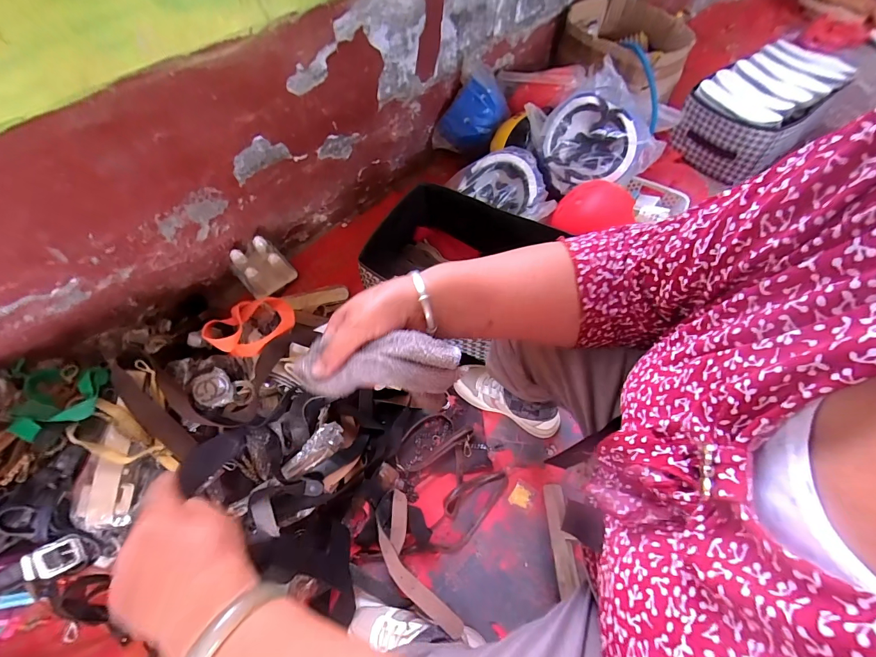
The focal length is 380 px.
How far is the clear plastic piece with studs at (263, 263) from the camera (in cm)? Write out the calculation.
Edge pixels: (234, 248), (272, 294)
Actual span ≈ 15.2 cm
Span in pixels = √((272 - 234)² + (294 - 248)²) = 60 px
Distance from the camera = focal length · actual span / span in pixels = 380 · 15.2 / 60 = 96.3 cm
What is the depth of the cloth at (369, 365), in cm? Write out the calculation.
Edge pixels: (291, 368), (460, 360)
Actual span ≈ 13.9 cm
Span in pixels = √((460 - 291)² + (368 - 360)²) = 169 px
Distance from the camera = focal length · actual span / span in pixels = 380 · 13.9 / 169 = 31.3 cm
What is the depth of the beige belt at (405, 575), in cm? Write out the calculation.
Edge pixels: (393, 496), (457, 639)
Actual span ≈ 26.5 cm
Span in pixels = √((457 - 393)² + (639 - 496)²) = 157 px
Distance from the camera = focal length · actual span / span in pixels = 380 · 26.5 / 157 = 64.1 cm
